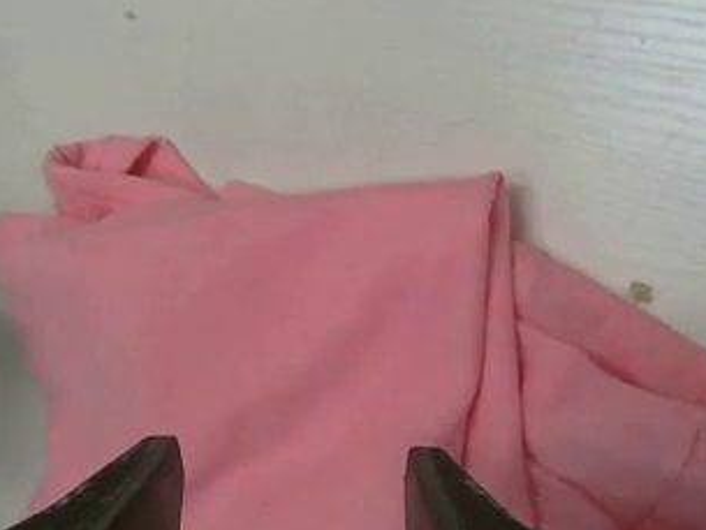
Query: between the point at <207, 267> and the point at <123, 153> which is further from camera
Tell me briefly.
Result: Farther: the point at <123, 153>
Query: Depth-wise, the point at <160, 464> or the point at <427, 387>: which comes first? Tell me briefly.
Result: the point at <160, 464>
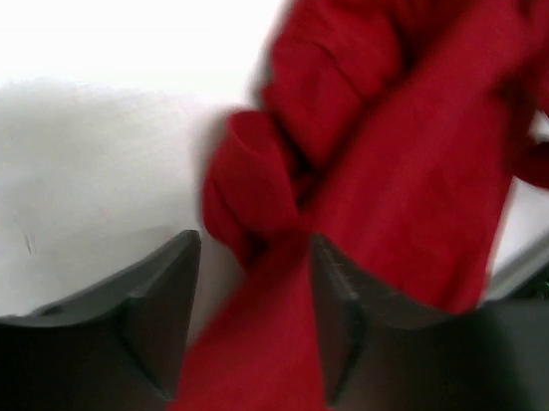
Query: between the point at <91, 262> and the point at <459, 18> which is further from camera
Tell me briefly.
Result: Farther: the point at <459, 18>
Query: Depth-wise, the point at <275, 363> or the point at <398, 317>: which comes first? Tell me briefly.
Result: the point at <398, 317>
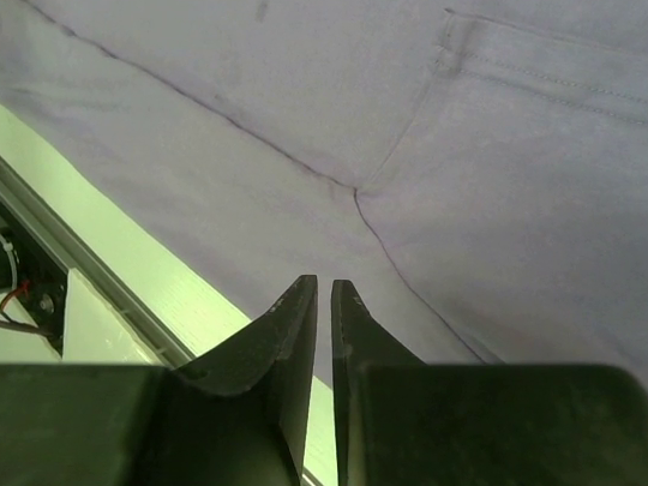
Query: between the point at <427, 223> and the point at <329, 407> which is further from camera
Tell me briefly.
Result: Farther: the point at <329, 407>
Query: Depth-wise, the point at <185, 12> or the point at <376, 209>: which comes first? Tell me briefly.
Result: the point at <376, 209>
